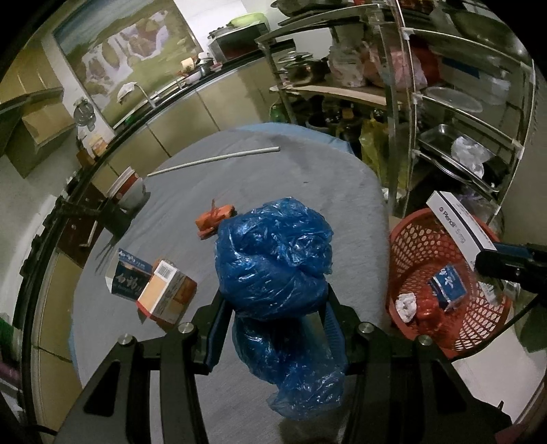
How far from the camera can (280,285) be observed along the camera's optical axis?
3.45 inches

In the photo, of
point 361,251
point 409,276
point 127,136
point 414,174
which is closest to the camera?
point 361,251

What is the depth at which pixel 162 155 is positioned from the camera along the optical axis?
1.353 meters

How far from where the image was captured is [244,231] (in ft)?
0.315

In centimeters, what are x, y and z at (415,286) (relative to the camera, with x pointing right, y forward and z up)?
(27.6, 33.1, -10.1)

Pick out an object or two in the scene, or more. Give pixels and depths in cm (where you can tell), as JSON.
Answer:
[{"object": "long white rod", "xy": [215, 158], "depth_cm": 51.0}, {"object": "white paper wad", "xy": [406, 305], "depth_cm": 29.3}, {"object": "crumpled blue plastic bag", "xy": [273, 259], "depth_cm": 9.2}, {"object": "grey table", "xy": [307, 177], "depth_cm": 33.9}, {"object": "red-rimmed tub", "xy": [128, 186], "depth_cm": 47.8}, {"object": "small orange scrap", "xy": [215, 218]}]

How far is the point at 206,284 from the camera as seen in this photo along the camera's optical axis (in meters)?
0.286

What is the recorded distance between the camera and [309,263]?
0.095 m

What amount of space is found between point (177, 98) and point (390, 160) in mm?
1407

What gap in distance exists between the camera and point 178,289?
264 millimetres

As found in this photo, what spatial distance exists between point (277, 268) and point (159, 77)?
2.165 metres

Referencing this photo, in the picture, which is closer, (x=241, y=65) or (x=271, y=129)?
(x=271, y=129)

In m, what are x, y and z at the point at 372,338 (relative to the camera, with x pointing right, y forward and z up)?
(0.038, 0.068, -0.040)

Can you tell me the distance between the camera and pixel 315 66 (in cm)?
69.2

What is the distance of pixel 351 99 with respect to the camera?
540 mm

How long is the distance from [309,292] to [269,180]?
308mm

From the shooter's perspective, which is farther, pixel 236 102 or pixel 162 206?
pixel 236 102

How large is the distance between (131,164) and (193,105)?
2.122 ft
